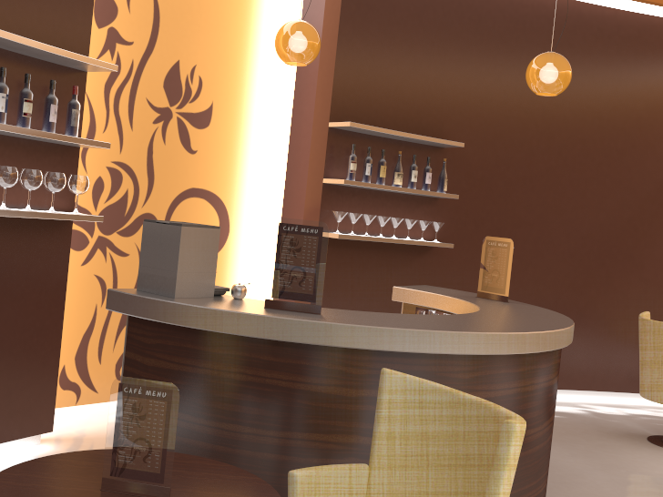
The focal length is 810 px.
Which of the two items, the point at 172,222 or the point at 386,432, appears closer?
the point at 386,432

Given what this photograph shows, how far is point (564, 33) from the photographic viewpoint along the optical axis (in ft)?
25.0

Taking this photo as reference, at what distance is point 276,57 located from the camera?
22.6ft

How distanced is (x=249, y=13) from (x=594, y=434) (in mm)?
4439

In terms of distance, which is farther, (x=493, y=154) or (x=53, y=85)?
(x=493, y=154)

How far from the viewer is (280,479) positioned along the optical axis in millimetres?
3465

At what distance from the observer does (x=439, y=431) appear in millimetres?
2821

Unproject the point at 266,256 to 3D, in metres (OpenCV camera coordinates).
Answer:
(-0.57, 0.07, 7.06)

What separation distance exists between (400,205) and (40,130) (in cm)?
332

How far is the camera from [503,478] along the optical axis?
2.32 metres

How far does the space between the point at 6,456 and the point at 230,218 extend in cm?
277

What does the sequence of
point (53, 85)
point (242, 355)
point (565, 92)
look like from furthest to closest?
point (565, 92)
point (53, 85)
point (242, 355)

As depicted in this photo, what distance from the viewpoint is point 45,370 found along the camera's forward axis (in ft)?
15.3

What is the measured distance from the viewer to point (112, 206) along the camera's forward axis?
19.1 ft

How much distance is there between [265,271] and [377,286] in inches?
39.3

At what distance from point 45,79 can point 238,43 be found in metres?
2.39

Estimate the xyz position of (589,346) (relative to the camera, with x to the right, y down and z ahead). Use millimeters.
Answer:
(2505, 949, 7952)

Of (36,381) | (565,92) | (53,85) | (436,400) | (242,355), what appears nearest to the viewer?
(436,400)

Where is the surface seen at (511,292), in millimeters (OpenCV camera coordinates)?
(1676, 410, 7604)

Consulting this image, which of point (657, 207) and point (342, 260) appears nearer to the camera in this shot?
point (342, 260)

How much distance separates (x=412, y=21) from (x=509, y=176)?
1.72m

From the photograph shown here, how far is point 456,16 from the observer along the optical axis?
707 centimetres

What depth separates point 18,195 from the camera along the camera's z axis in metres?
4.37
